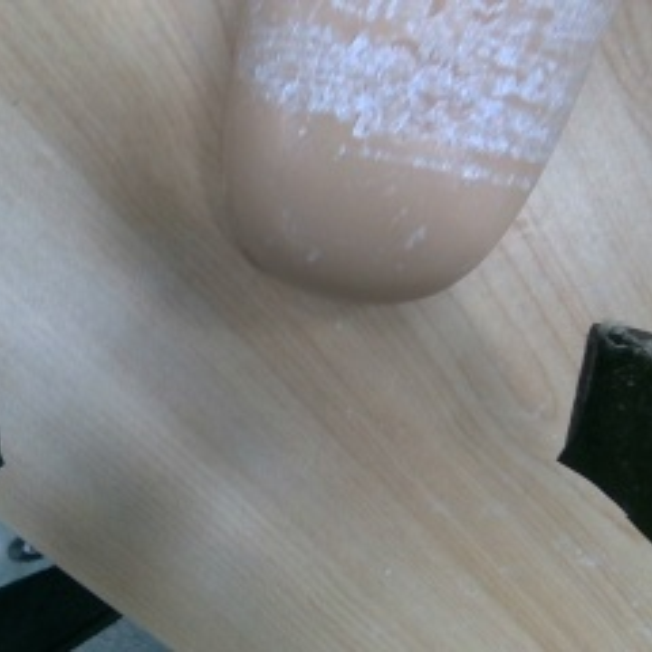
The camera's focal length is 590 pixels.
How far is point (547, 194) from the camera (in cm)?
12.4
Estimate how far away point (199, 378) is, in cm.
13.9
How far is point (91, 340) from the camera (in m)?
0.135
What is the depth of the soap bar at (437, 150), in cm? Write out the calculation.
Physical size ≈ 5.5 cm
Opposite edges: (226, 150), (552, 150)
Size in the image = 552 − 226 = 326 px
Depth = focal length × physical size ÷ size in the image = 590 × 5.5 ÷ 326 = 10.0 cm
